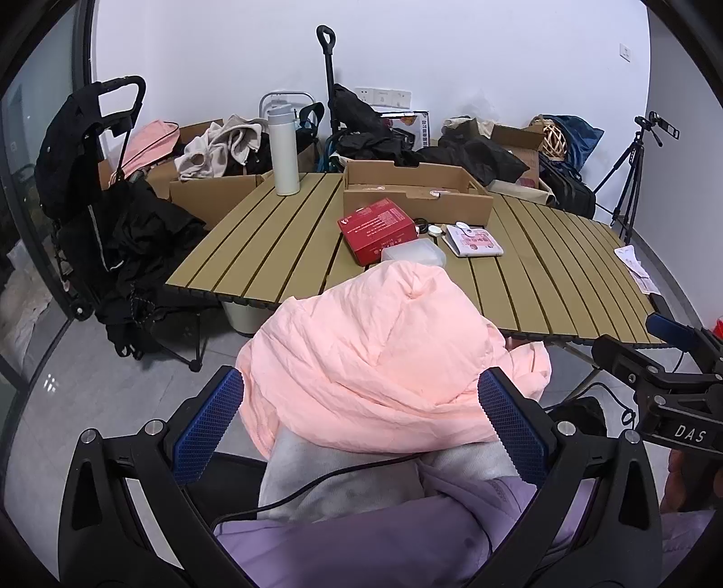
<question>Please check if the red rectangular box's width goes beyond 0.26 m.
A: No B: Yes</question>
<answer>A</answer>
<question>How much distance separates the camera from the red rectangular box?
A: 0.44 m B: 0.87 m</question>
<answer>A</answer>
